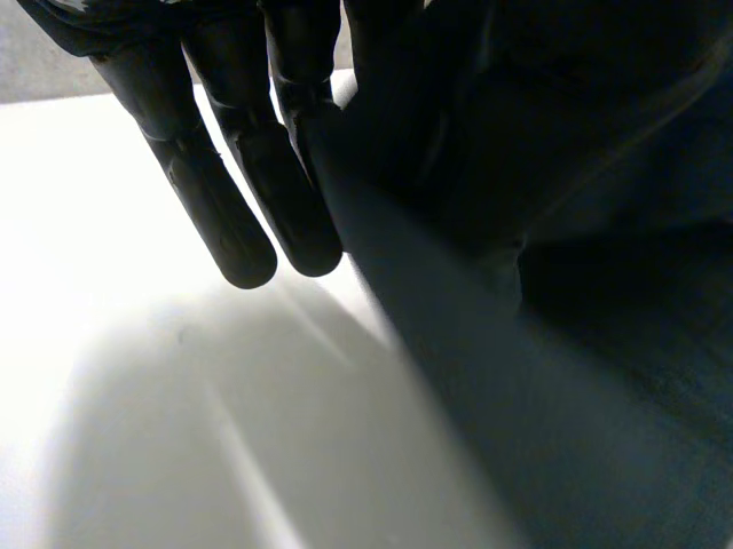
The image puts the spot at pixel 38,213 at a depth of 34.4 cm.
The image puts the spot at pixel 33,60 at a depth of 51.0 cm.
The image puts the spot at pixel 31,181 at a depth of 38.0 cm.
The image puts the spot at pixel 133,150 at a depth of 44.2 cm.
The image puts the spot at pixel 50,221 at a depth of 33.9 cm.
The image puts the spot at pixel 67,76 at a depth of 53.3 cm.
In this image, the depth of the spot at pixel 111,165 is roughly 41.6 cm.
